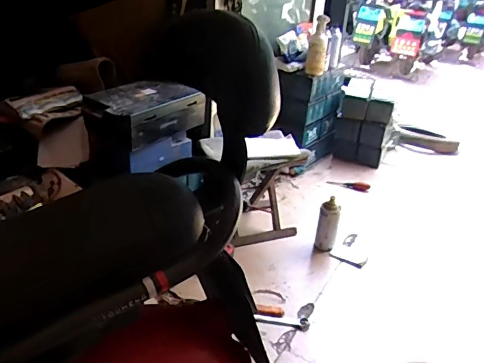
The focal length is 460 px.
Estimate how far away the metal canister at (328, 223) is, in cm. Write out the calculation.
Edge pixels: (333, 195), (323, 251)
Actual span ≈ 17.3 cm
Span in pixels = sqrt((333 - 323)^2 + (251 - 195)^2) = 57 px
Depth = focal length * actual span / span in pixels = 460 * 17.3 / 57 = 139.6 cm
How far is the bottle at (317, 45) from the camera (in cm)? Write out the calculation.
Edge pixels: (320, 14), (314, 76)
Actual span ≈ 23.5 cm
Span in pixels = sqrt((320 - 314)^2 + (76 - 14)^2) = 62 px
Depth = focal length * actual span / span in pixels = 460 * 23.5 / 62 = 174.4 cm
